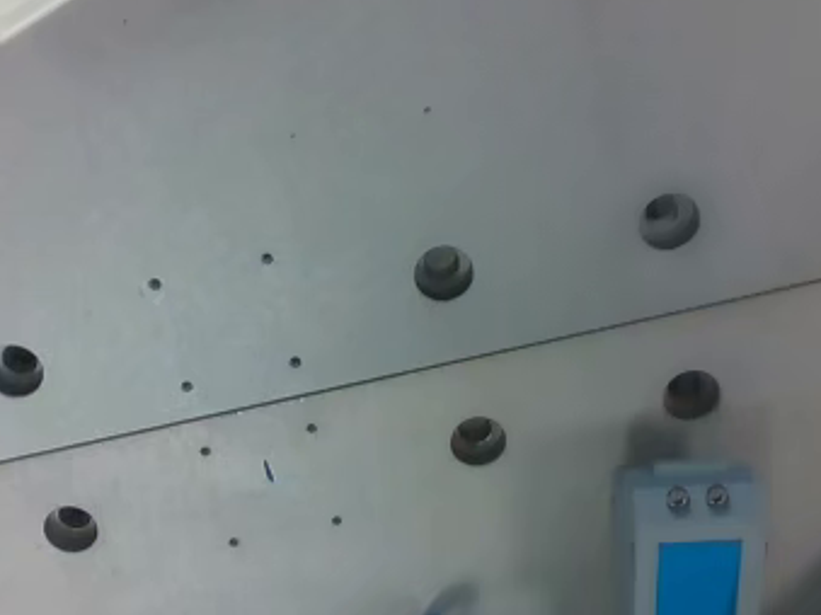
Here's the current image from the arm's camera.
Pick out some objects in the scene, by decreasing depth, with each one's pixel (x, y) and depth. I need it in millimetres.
1. metal screw: [480, 439], 486 mm
2. metal screw: [444, 272], 458 mm
3. metal screw: [667, 223], 453 mm

